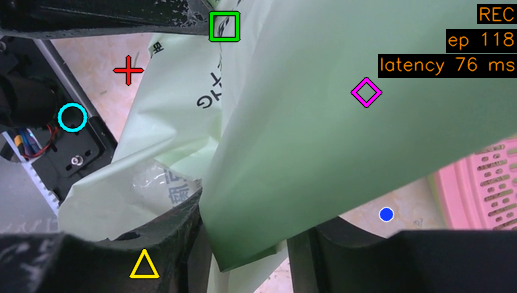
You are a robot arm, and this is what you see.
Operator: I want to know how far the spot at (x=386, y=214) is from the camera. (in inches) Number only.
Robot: 12.5
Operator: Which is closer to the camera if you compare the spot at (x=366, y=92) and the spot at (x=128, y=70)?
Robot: spot at (x=366, y=92)
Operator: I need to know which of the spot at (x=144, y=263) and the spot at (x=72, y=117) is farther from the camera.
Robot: spot at (x=72, y=117)
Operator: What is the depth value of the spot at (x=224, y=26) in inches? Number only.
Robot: 4.9
